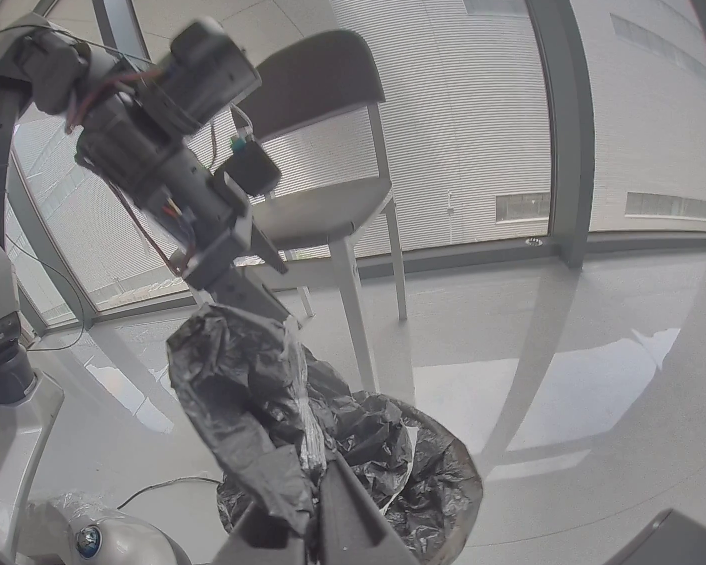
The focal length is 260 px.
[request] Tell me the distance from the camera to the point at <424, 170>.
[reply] Roughly 93.1 cm from the viewpoint.
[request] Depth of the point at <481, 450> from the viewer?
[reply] Approximately 42.2 cm.
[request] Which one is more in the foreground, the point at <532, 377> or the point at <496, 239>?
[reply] Closer: the point at <532, 377>
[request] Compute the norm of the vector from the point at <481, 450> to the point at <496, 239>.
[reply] About 85.1 cm, straight-line.
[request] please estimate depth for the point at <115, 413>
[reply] Looks like 61.2 cm.
